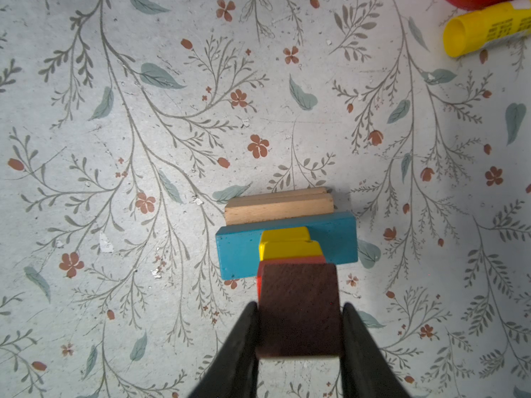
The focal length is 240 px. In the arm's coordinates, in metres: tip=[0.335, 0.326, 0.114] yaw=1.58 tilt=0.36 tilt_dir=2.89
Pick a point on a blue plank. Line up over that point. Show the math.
Blue plank: at (237, 247)
Spot straight below the gripper: (298, 316)
Offset right in the picture ≈ -0.032 m
Offset up in the picture ≈ 0.004 m
Picture right, in the arm's axes = (cos(yaw), sin(yaw)) = (cos(1.58), sin(1.58)) = (-0.009, 1.000)
Picture up, in the arm's axes = (-sin(yaw), cos(yaw)) = (-1.000, -0.009)
Move = offset right × picture right + offset up × picture up = -0.032 × (-0.009, 1.000) + 0.004 × (-1.000, -0.009) = (-0.004, -0.032) m
Target = tip + move = (0.335, 0.326) + (-0.004, -0.032) = (0.331, 0.294) m
Length of the move = √((-0.004)² + (-0.032)²) = 0.032 m
Lined up before moving (within 0.02 m)? 0.032 ≥ 0.02, so no
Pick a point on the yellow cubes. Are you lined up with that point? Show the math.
Yellow cubes: at (286, 242)
Spot straight below the gripper: (298, 316)
Offset right in the picture ≈ -0.003 m
Offset up in the picture ≈ 0.015 m
Picture right, in the arm's axes = (cos(yaw), sin(yaw)) = (cos(1.58), sin(1.58)) = (-0.009, 1.000)
Picture up, in the arm's axes = (-sin(yaw), cos(yaw)) = (-1.000, -0.009)
Move = offset right × picture right + offset up × picture up = -0.003 × (-0.009, 1.000) + 0.015 × (-1.000, -0.009) = (-0.015, -0.003) m
Target = tip + move = (0.335, 0.326) + (-0.015, -0.003) = (0.320, 0.323) m
Length of the move = √((-0.015)² + (-0.003)²) = 0.015 m
Lined up (within 0.02 m)? 0.015 < 0.02, so yes
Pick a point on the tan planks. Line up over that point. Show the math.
Tan planks: at (278, 205)
Spot straight below the gripper: (298, 316)
Offset right in the picture ≈ -0.007 m
Offset up in the picture ≈ 0.025 m
Picture right, in the arm's axes = (cos(yaw), sin(yaw)) = (cos(1.58), sin(1.58)) = (-0.009, 1.000)
Picture up, in the arm's axes = (-sin(yaw), cos(yaw)) = (-1.000, -0.009)
Move = offset right × picture right + offset up × picture up = -0.007 × (-0.009, 1.000) + 0.025 × (-1.000, -0.009) = (-0.025, -0.007) m
Target = tip + move = (0.335, 0.326) + (-0.025, -0.007) = (0.310, 0.319) m
Length of the move = √((-0.025)² + (-0.007)²) = 0.026 m
Lined up before moving (within 0.02 m)? 0.026 ≥ 0.02, so no
